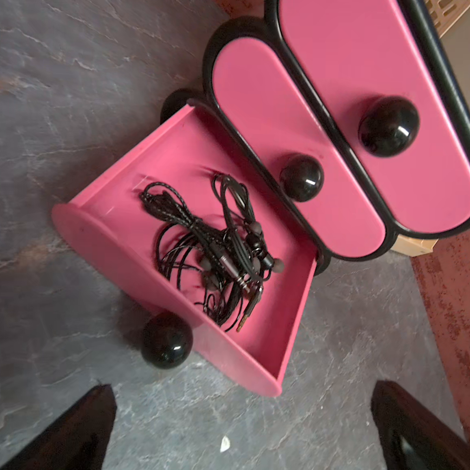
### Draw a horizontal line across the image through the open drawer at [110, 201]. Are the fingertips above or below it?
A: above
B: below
B

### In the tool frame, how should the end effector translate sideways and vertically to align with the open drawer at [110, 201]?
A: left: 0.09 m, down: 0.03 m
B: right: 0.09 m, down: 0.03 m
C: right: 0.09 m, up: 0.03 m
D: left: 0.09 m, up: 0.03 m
D

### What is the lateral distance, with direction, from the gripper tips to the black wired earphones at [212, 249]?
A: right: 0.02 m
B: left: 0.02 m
B

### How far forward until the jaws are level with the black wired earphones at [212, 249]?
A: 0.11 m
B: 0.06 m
A

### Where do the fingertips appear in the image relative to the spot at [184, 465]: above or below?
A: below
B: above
B

